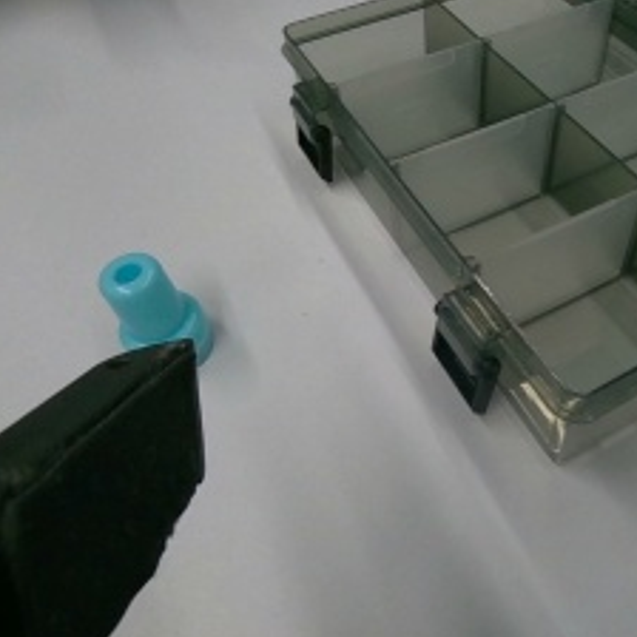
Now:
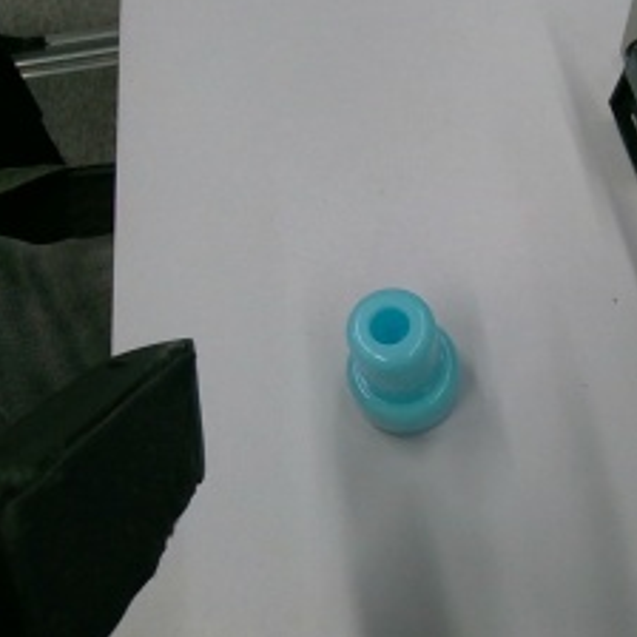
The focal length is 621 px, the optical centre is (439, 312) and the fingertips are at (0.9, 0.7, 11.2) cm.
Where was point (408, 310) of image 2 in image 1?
[141, 263]
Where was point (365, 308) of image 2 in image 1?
[111, 268]
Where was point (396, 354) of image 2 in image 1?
[134, 287]
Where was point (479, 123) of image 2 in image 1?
[211, 178]
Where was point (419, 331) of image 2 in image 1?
[148, 271]
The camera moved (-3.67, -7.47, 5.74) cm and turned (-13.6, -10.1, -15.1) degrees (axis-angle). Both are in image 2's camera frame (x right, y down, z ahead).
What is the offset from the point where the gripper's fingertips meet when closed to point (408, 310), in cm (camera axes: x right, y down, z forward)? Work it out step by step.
Same point in image 1: (141, 263)
Lens distortion: small
Without the rotation = (141, 263) rotated by (13.6, 10.1, 15.1) degrees = (294, 55)
Disparity in y = 55 - 310 = -255 px
Pixels from centre = 55 - 312 = -257 px
Depth = (focal length · move down - pixels from centre · move ahead) / disparity = (621 · (-7.47) - (-257) · 5.74) / (-255) = (-4638.87 - (-1475.18)) / (-255) = -3163.69 / (-255) = 12.4 cm
Right of the camera = (x - centre x) · depth / focal length = (408 - 439) · 12.4 / 621 = -0.6 cm
Down from the camera = (y - centre y) · depth / focal length = (310 - 312) · 12.4 / 621 = 0.0 cm
From the fingertips = (right, down, depth) - fingertips = (-0.6, 0.0, 12.4) - (0.9, 0.7, 11.2) = (-1.5, -0.7, 1.2) cm
Would the fingertips close on that exact spot? maybe
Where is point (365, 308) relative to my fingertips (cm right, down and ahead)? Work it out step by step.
Same point in image 1: (111, 268)
Lens distortion: small
Without the rotation = (111, 268) rotated by (13.6, 10.1, 15.1) degrees = (266, 54)
Disparity in y = 54 - 308 = -254 px
Pixels from centre = 54 - 312 = -258 px
Depth = (focal length · move down - pixels from centre · move ahead) / disparity = (621 · (-7.47) - (-258) · 5.74) / (-254) = (-4638.87 - (-1480.92)) / (-254) = -3157.95 / (-254) = 12.4 cm
Right of the camera = (x - centre x) · depth / focal length = (365 - 439) · 12.4 / 621 = -1.5 cm
Down from the camera = (y - centre y) · depth / focal length = (308 - 312) · 12.4 / 621 = -0.1 cm
From the fingertips = (right, down, depth) - fingertips = (-1.5, -0.1, 12.4) - (0.9, 0.7, 11.2) = (-2.4, -0.8, 1.2) cm
Would the fingertips close on that exact spot? maybe
